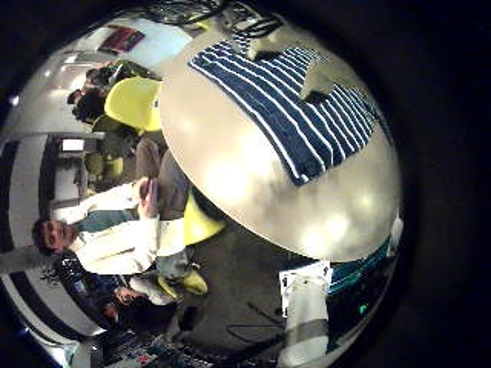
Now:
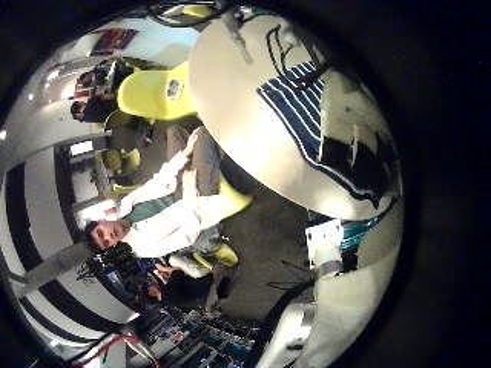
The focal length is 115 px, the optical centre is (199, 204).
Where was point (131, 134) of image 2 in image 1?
[119, 141]
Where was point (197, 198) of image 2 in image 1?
[155, 220]
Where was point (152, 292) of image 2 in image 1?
[109, 312]
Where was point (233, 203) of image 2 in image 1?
[201, 229]
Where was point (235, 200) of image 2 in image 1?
[203, 225]
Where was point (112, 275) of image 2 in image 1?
[79, 284]
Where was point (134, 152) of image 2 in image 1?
[118, 161]
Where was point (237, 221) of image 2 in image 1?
[209, 247]
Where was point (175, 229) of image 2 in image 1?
[130, 248]
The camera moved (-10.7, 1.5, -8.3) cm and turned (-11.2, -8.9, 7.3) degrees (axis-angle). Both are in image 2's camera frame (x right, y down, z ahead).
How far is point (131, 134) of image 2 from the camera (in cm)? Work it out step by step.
Match in image 1: (119, 141)
Lens distortion: too large to triangulate
Estimated depth ≈ 220.9 cm
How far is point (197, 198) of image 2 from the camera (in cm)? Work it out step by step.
Match in image 1: (155, 220)
Lens distortion: small
With the camera's turn undone = (155, 220) rotated by (11.2, 8.9, -7.3) degrees = (176, 201)
Shift in x = 176 − 197 = -21 px
Pixels from centre = 176 − 199 = -23 px
Depth = (focal length × move right − pixels from centre × move ahead) / shift = (115 × (-10.7) − (-23) × (-8.3)) / (-21) = (-1230.5 − 190.9) / (-21) = -1421.4 / (-21) = 67.7 cm
